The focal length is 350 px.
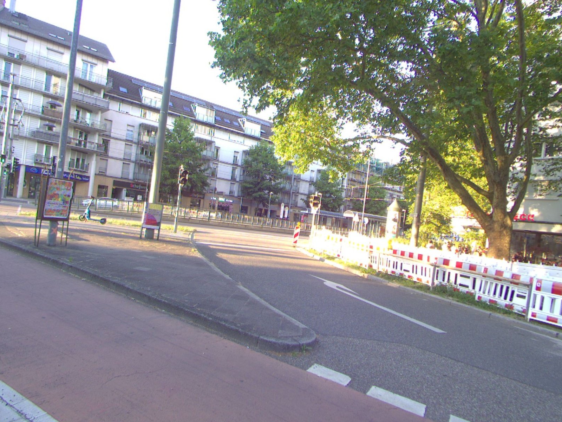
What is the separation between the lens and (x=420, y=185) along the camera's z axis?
20.8 meters

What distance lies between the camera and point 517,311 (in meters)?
8.33

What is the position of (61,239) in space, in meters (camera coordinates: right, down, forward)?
(-5.77, 0.73, 8.95)

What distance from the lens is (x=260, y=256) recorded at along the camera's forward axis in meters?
13.3

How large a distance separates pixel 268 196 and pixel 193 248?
46.5m

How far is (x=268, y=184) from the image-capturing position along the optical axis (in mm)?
57265

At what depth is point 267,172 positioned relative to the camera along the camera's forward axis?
57.9 meters

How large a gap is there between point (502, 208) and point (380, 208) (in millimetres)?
62333

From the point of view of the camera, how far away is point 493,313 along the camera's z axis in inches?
323

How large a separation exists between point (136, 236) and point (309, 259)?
7280 millimetres

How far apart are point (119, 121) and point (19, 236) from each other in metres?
47.5

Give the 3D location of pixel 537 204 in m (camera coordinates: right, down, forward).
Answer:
(17.97, -0.40, 24.69)

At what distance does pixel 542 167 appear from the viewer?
24.7m

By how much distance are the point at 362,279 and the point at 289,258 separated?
3.94 m

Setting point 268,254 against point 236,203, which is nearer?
point 268,254

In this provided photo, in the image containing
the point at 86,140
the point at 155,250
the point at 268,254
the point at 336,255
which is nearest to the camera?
the point at 155,250

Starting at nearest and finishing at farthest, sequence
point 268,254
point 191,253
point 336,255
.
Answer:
1. point 191,253
2. point 268,254
3. point 336,255

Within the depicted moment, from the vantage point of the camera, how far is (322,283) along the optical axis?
30.3 ft

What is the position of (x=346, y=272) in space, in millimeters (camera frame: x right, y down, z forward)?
(2387, 2159, 12775)

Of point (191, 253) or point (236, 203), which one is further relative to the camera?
point (236, 203)

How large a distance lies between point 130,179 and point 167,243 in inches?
1757

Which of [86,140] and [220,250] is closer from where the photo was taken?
[220,250]

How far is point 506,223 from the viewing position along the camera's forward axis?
52.0ft
